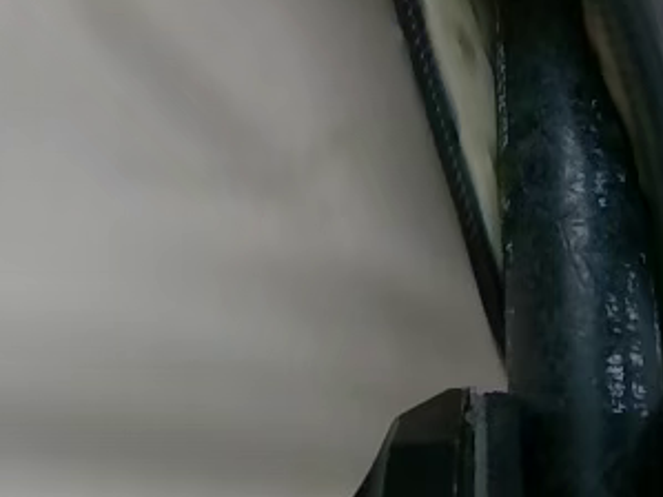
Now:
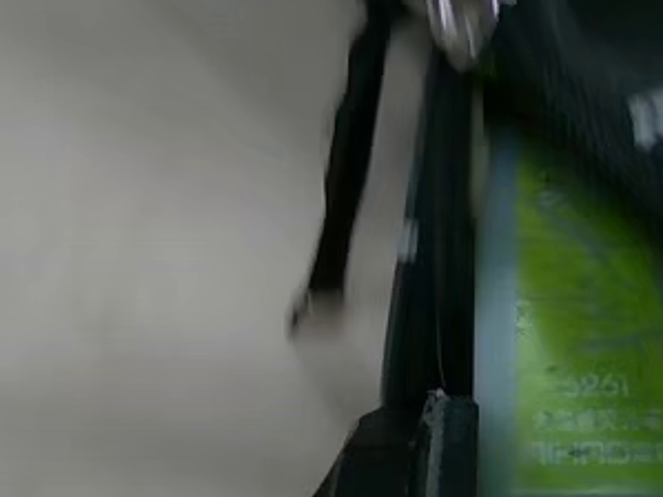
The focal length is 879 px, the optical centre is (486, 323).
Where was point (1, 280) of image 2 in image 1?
out of view
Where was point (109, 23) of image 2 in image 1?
out of view
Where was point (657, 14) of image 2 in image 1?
moved
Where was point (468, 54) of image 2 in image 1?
moved
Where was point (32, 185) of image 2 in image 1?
out of view
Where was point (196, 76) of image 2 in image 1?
out of view
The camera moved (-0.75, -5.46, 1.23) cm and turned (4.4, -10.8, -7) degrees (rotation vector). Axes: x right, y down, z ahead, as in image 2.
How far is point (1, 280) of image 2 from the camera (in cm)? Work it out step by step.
Same point in image 1: out of view, so can't triangulate
Depth by eye ≈ 13.1 cm
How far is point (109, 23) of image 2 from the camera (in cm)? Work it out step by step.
Same point in image 1: out of view, so can't triangulate
Depth by eye ≈ 14.5 cm
